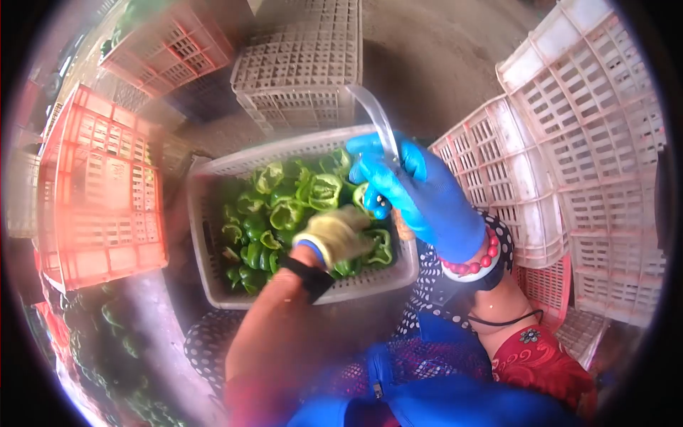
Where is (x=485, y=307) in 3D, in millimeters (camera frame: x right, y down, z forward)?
(185, 137, 208)

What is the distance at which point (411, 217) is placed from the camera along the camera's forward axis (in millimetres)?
168

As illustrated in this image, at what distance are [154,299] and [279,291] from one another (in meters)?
0.393

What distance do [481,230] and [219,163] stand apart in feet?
1.700

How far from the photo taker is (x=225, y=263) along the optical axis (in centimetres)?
49.5

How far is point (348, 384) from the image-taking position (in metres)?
0.200

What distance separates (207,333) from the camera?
0.951 feet

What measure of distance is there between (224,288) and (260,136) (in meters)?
0.532

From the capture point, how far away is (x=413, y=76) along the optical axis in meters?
0.770

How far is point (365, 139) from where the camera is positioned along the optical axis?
21.1 centimetres

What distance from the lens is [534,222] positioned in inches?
9.28

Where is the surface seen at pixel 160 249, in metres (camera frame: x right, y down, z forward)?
(-0.393, 0.107, 0.349)

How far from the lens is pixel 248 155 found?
0.458 meters

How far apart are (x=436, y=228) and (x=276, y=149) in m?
0.388

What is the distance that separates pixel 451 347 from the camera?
0.216 metres

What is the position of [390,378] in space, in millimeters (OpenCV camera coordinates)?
(58, 205, 184)
